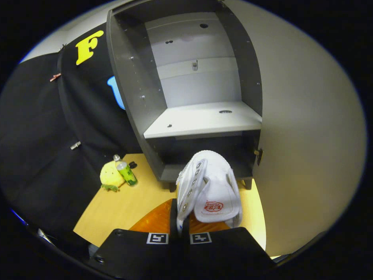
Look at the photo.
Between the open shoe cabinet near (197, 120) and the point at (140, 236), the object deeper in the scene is the open shoe cabinet near (197, 120).
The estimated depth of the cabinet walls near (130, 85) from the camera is 30.6 centimeters.
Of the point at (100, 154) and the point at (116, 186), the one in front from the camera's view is the point at (116, 186).
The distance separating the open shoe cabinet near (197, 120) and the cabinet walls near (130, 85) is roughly 23.2 centimeters.
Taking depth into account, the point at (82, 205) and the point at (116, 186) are 56.0 centimeters apart.
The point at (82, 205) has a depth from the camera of 64.3 centimeters.
